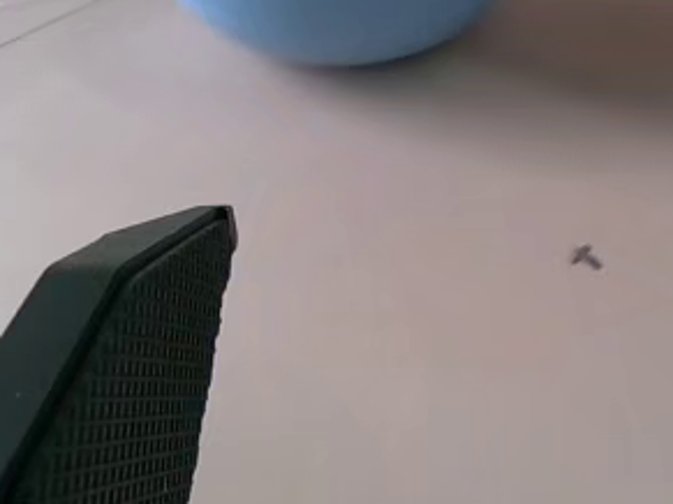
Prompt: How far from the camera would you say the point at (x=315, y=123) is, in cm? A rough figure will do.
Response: approx. 29cm

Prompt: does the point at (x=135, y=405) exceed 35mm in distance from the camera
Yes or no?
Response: yes

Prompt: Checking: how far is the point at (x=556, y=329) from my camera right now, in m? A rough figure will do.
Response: approx. 0.22m

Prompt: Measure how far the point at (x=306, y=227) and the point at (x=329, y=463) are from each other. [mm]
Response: approx. 77mm

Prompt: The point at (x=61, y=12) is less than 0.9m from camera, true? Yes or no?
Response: yes

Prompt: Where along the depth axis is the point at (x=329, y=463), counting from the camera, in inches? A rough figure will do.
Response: approx. 8in

